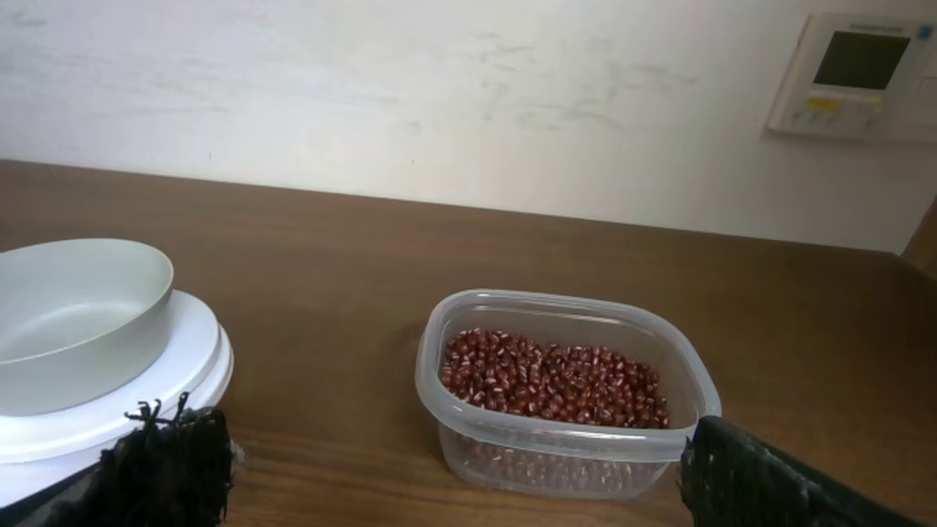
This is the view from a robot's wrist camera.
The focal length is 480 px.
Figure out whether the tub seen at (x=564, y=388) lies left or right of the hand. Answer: Right.
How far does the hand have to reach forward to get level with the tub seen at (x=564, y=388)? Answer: ~5.9 in.
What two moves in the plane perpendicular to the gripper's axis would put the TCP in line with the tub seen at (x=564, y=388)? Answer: 2.3 in right and 4.4 in down.
